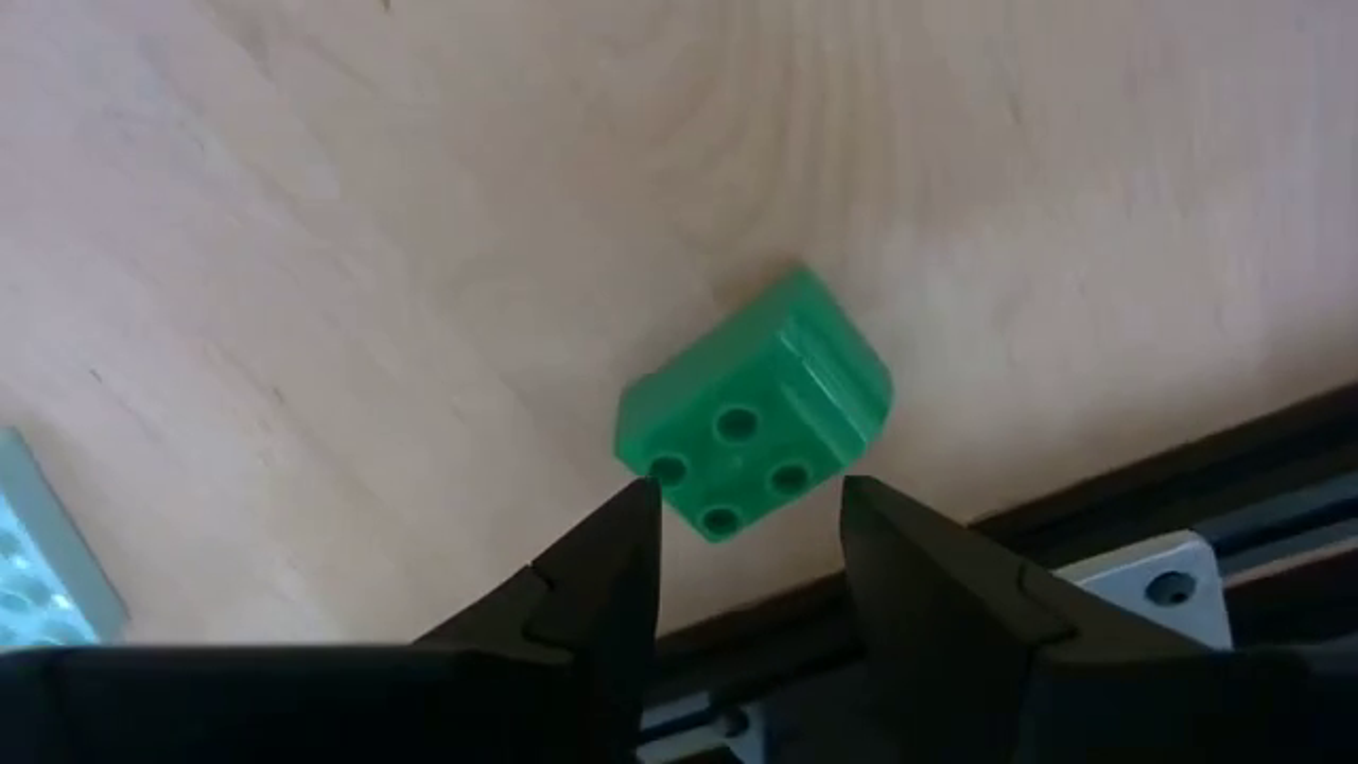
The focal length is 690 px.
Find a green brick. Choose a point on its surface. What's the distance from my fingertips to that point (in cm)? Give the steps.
Where the fingertips would meet: at (748, 504), depth ≈ 10.9 cm
Green brick: at (758, 404), depth ≈ 12.2 cm
Forward = object depth − fingertip depth = 12.2 − 10.9 = 1.3 cm
Right of the fingertips ≈ 0.3 cm
Down from the fingertips ≈ -1.6 cm
Distance = √(forward² + right² + down²) = √(1.3² + 0.3² + (-1.6)²) = 2.1 cm
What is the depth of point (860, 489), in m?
0.098
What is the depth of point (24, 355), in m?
0.138
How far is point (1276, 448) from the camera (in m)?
0.142
